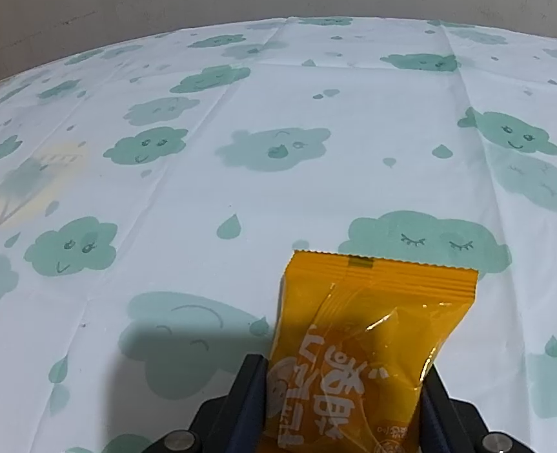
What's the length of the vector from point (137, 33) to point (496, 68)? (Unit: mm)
It comes to 1201 mm.

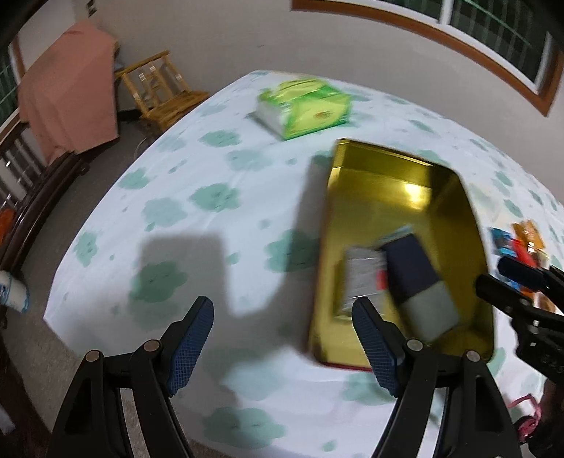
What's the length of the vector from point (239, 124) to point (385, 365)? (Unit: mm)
It comes to 385 mm.

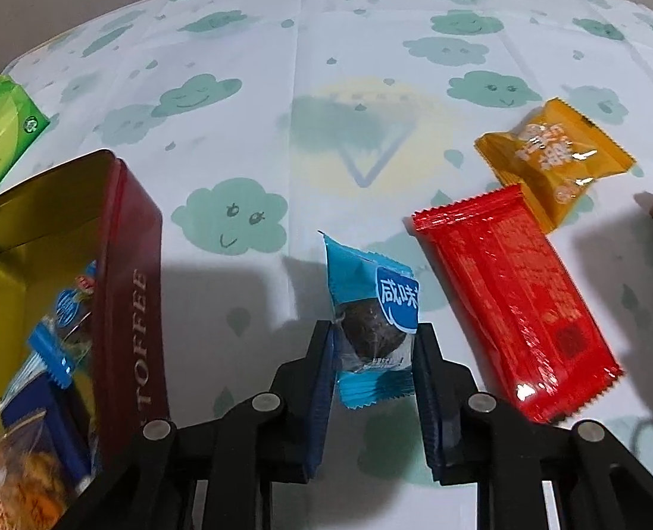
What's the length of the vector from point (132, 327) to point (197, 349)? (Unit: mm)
It comes to 33 mm.

